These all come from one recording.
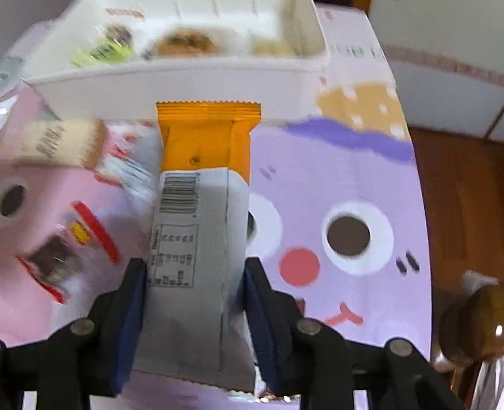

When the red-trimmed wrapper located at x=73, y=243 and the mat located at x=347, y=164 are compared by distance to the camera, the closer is the red-trimmed wrapper.
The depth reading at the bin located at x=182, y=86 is 26.6 centimeters.
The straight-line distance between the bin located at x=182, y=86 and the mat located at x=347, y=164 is 17.1 centimeters.
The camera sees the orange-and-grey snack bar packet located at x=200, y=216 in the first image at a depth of 11.2 centimeters.
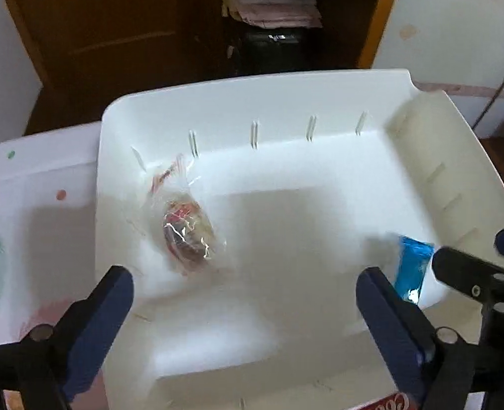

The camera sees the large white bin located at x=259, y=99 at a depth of 25.3 centimeters.
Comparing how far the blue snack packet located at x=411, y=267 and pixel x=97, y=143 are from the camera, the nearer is the blue snack packet located at x=411, y=267.
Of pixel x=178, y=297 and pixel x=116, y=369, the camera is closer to pixel x=116, y=369.
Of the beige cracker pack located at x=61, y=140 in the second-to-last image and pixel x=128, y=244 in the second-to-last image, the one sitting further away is the beige cracker pack located at x=61, y=140 in the second-to-last image.
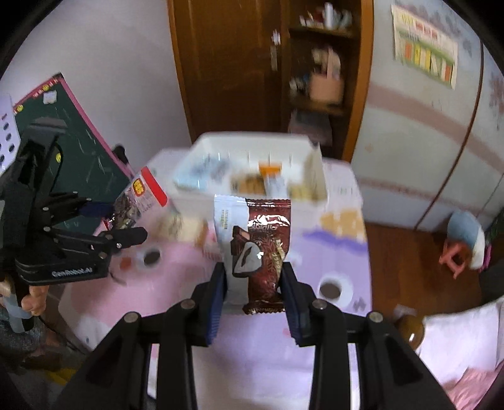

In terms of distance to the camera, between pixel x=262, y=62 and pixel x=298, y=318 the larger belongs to pixel x=262, y=62.
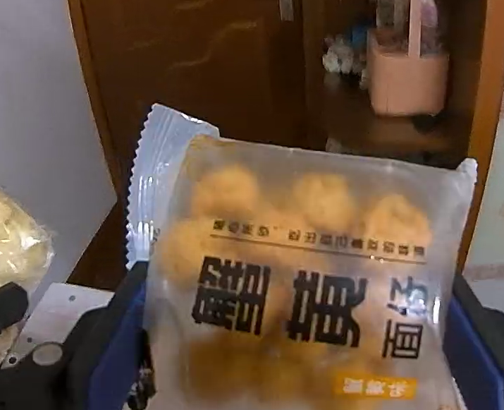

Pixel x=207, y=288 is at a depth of 10.4 centimeters.
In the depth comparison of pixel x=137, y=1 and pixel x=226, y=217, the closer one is pixel x=226, y=217.
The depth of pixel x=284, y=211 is 11.0 centimeters.
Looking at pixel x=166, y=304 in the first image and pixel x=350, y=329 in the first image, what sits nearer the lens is pixel x=166, y=304 in the first image.
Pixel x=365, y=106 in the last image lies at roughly 99.9 centimeters from the camera.
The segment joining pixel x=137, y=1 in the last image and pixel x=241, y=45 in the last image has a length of 40.5 centimeters.
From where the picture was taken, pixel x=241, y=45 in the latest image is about 137.9 centimeters away.
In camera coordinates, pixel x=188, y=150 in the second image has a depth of 28.7 centimeters.
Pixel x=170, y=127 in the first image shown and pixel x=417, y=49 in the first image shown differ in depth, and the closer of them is pixel x=170, y=127 in the first image shown.
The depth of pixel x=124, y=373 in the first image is 6.7 centimeters.
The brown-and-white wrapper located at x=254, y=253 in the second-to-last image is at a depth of 10.7 centimeters.
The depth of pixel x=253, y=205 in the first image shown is 27.5 centimeters.
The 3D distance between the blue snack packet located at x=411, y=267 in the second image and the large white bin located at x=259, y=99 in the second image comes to 19.1 centimeters.
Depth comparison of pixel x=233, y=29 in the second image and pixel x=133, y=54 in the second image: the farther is pixel x=133, y=54 in the second image.
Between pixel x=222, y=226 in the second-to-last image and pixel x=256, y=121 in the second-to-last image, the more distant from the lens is pixel x=256, y=121 in the second-to-last image.
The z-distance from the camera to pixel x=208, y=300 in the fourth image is 10.3 centimeters.
